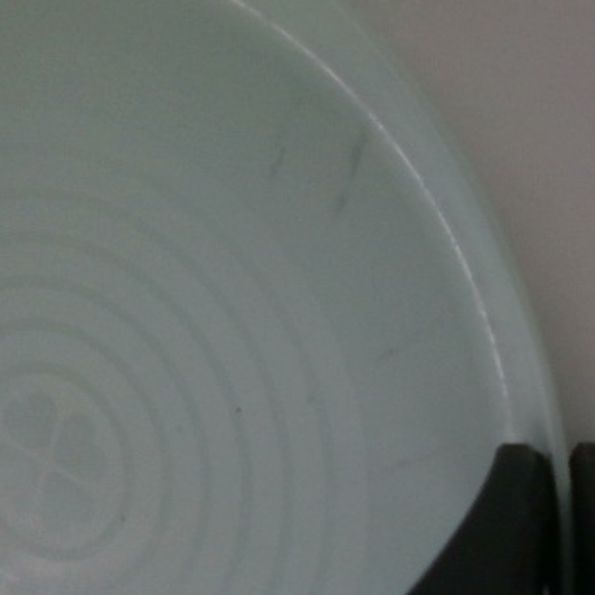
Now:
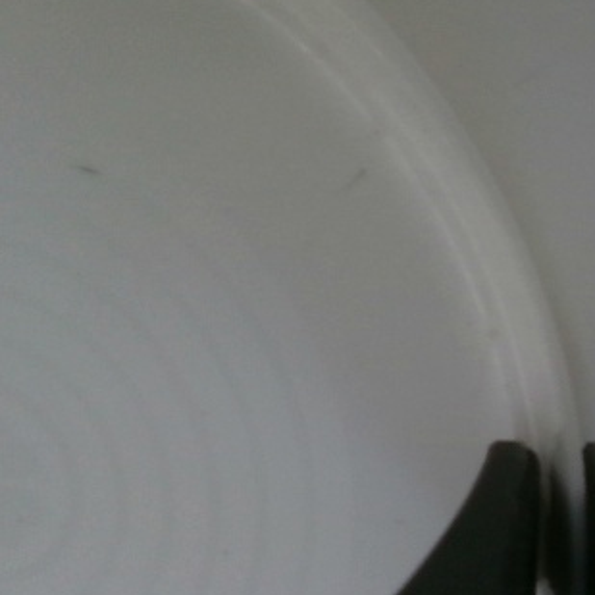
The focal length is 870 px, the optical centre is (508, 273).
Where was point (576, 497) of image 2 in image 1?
on the gripper
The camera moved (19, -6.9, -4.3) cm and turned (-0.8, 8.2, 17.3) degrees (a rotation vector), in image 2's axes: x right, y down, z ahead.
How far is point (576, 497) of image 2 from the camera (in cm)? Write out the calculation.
Match in image 1: it moves with the camera, so can't triangulate
Estimated depth ≈ 13.5 cm
